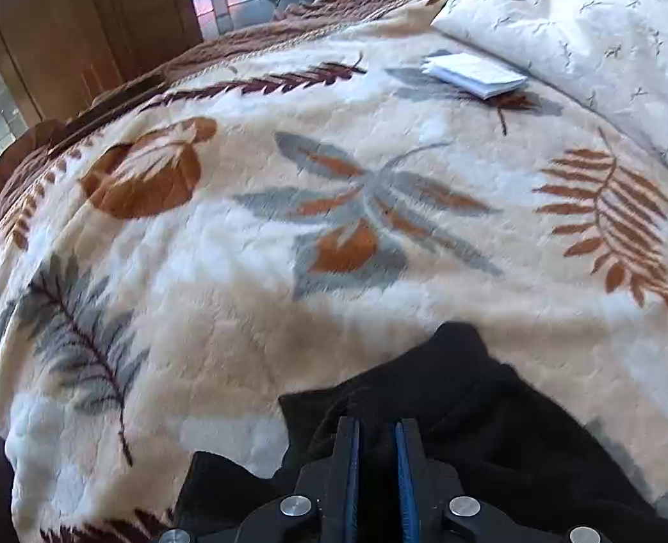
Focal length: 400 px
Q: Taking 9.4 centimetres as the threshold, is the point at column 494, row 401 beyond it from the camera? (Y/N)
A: Y
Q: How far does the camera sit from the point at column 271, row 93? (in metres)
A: roughly 0.34 metres
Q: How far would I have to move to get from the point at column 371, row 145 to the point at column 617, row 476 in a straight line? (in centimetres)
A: roughly 25 centimetres
